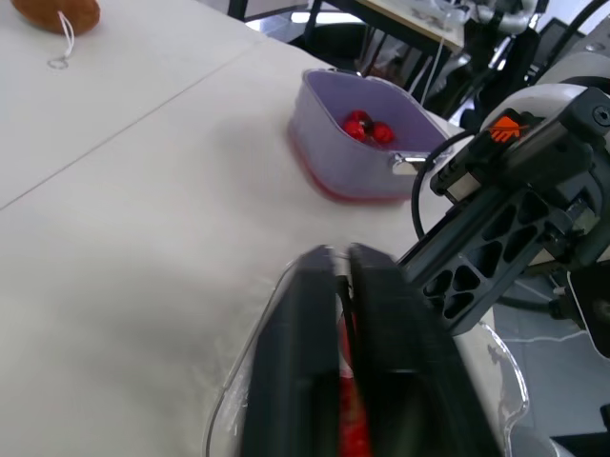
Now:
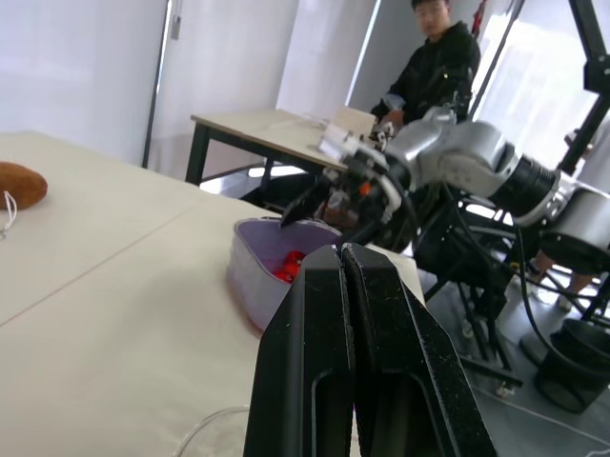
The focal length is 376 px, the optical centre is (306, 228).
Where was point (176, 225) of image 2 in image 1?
[234, 68]
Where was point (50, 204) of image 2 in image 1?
[104, 31]
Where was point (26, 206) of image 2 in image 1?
[81, 31]
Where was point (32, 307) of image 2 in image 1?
[110, 141]
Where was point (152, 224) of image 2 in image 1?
[209, 65]
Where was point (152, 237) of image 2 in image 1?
[210, 80]
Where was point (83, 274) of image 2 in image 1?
[149, 112]
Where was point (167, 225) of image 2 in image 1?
[224, 68]
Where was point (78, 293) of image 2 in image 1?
[148, 131]
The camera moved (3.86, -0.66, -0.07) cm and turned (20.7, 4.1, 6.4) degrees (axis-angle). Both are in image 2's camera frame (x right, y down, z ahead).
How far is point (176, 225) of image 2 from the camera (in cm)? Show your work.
Same point in image 1: (234, 68)
Lens distortion: small
Corrected for the turn = (234, 68) rotated by (-20.7, -4.1, -6.4) degrees = (203, 221)
Disparity in x = 203 - 176 = 27 px
Pixels from centre = 203 - 306 = -103 px
Depth = (focal length * move right - pixels from centre * move ahead) / disparity = (376 * 3.86 - (-103) * (-0.07)) / 27 = (1451.36 - 7.21) / 27 = 1444.15 / 27 = 53.5 cm
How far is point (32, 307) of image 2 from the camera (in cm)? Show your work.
Same point in image 1: (110, 141)
Lens distortion: small
Corrected for the turn = (110, 141) rotated by (-20.7, -4.1, -6.4) degrees = (75, 302)
Disparity in x = 75 - 32 = 43 px
Pixels from centre = 75 - 306 = -231 px
Depth = (focal length * move right - pixels from centre * move ahead) / disparity = (376 * 3.86 - (-231) * (-0.07)) / 43 = (1451.36 - 16.17) / 43 = 1435.19 / 43 = 33.4 cm
